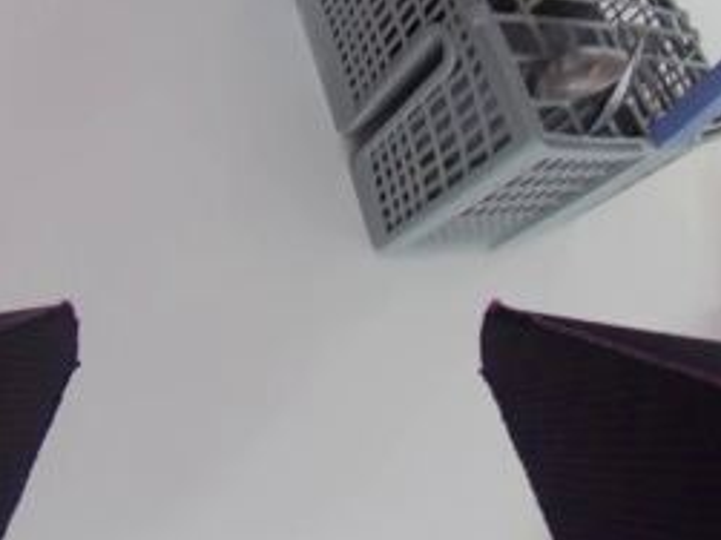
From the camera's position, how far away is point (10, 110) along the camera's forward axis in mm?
243

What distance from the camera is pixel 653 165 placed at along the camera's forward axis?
251 mm

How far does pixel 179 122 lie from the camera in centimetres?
27.8

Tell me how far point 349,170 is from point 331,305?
6.8 centimetres

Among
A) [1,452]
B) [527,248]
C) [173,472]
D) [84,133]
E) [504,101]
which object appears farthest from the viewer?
[527,248]

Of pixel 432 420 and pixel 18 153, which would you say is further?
pixel 432 420

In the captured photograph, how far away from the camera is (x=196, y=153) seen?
27.7 cm

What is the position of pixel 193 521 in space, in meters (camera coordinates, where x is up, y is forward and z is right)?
(-0.098, 0.231, -0.060)

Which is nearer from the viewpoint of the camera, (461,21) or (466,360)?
(461,21)

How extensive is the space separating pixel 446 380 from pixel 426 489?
0.05 m

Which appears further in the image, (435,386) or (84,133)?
(435,386)

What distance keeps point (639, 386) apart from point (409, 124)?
0.21m

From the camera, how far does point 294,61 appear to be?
0.32 metres

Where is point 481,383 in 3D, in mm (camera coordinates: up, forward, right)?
(-55, 306, 58)

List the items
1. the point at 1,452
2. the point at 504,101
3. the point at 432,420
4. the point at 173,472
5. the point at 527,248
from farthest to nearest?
1. the point at 527,248
2. the point at 432,420
3. the point at 173,472
4. the point at 504,101
5. the point at 1,452

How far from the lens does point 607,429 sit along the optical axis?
7.3 centimetres

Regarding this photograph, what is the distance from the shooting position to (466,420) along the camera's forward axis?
0.974 ft

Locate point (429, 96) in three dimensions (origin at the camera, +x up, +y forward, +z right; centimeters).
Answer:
(6.7, 24.6, 2.7)

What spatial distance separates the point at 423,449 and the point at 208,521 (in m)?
0.10

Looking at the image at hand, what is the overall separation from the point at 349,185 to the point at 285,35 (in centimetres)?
8.7

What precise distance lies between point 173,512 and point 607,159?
0.21 metres

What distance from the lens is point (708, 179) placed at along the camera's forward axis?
459 mm

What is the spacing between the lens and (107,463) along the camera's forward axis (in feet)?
0.73
